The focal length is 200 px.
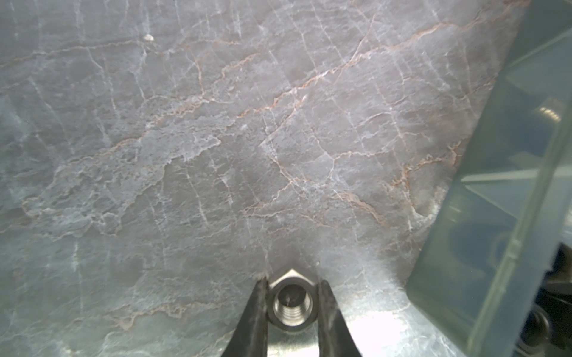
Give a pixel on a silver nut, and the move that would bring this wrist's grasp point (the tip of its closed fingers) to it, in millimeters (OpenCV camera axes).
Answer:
[290,304], offset (0, 8, 4)

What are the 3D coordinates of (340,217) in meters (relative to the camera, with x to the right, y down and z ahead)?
(0.025, 0.020, 0.105)

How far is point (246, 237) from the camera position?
0.332 ft

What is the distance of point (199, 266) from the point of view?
0.324 ft

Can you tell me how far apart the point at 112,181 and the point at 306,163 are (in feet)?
0.32

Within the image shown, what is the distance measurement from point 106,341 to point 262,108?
12.9cm

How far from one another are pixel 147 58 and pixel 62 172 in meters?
0.07

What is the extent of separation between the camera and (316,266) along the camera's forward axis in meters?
0.10

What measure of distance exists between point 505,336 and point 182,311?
0.12m

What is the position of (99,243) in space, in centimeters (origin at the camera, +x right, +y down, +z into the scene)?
(-9.4, 3.0, 9.6)

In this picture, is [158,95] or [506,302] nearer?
[506,302]

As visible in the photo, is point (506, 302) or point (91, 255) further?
point (91, 255)

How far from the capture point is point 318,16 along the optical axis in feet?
0.37

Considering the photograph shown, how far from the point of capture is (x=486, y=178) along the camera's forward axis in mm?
88

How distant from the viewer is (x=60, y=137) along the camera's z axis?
3.88 inches

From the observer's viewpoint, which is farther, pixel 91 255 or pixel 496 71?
pixel 496 71

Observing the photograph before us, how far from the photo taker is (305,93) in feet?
0.35

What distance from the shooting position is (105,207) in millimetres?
98
